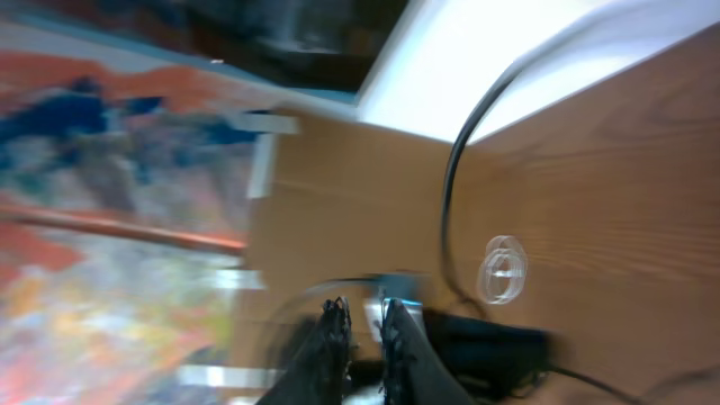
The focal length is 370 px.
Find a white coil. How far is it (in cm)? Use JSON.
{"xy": [503, 251], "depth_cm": 86.7}
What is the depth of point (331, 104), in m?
1.100
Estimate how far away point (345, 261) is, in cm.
106.2
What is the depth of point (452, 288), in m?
1.075
